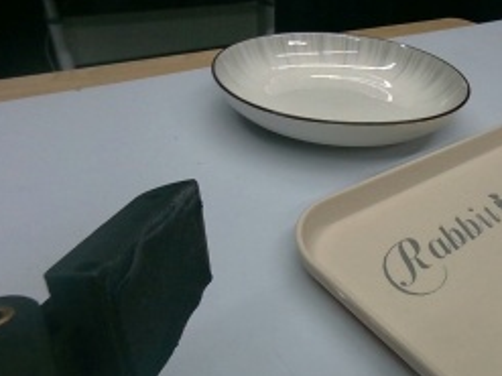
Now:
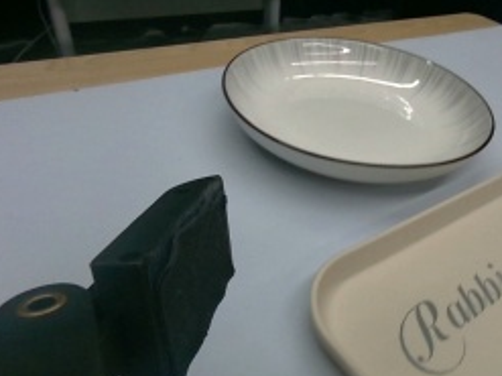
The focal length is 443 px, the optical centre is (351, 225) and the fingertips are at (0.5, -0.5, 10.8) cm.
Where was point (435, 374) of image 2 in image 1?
[418, 295]
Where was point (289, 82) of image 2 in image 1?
[276, 71]
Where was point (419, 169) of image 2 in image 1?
[399, 126]
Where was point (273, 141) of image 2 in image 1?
[260, 110]
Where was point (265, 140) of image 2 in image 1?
[254, 112]
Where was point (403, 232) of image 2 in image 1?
[384, 182]
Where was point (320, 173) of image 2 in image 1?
[307, 141]
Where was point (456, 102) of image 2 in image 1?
[436, 79]
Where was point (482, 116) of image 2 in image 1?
[459, 87]
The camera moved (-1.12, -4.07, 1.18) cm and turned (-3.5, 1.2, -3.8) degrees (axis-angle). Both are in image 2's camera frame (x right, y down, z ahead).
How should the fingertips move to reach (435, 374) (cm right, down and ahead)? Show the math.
In image 1: (418, 295)
Lens distortion: small
Without the rotation = (418, 295) rotated by (3.5, -1.2, 3.8) degrees = (404, 271)
Disparity in y = 271 - 374 = -103 px
Pixels from centre = 271 - 225 = 46 px
Depth = (focal length * move down - pixels from centre * move ahead) / disparity = (443 * (-4.07) - 46 * 1.18) / (-103) = (-1803.01 - 54.28) / (-103) = -1857.29 / (-103) = 18.0 cm
Right of the camera = (x - centre x) * depth / focal length = (435 - 351) * 18.0 / 443 = 3.4 cm
Down from the camera = (y - centre y) * depth / focal length = (374 - 225) * 18.0 / 443 = 6.1 cm
From the fingertips = (right, down, depth) - fingertips = (3.4, 6.1, 18.0) - (0.5, -0.5, 10.8) = (2.9, 6.6, 7.2) cm
If I closed now, would that point be between the fingertips? no
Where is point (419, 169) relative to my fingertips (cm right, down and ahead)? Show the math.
In image 1: (399, 126)
Lens distortion: small
Without the rotation = (399, 126) rotated by (3.5, -1.2, 3.8) degrees = (398, 101)
Disparity in y = 101 - 169 = -68 px
Pixels from centre = 101 - 225 = -124 px
Depth = (focal length * move down - pixels from centre * move ahead) / disparity = (443 * (-4.07) - (-124) * 1.18) / (-68) = (-1803.01 - (-146.32)) / (-68) = -1656.69 / (-68) = 24.4 cm
Right of the camera = (x - centre x) * depth / focal length = (419 - 351) * 24.4 / 443 = 3.7 cm
Down from the camera = (y - centre y) * depth / focal length = (169 - 225) * 24.4 / 443 = -3.1 cm
From the fingertips = (right, down, depth) - fingertips = (3.7, -3.1, 24.4) - (0.5, -0.5, 10.8) = (3.2, -2.6, 13.6) cm
If I closed now, would that point be between the fingertips? no
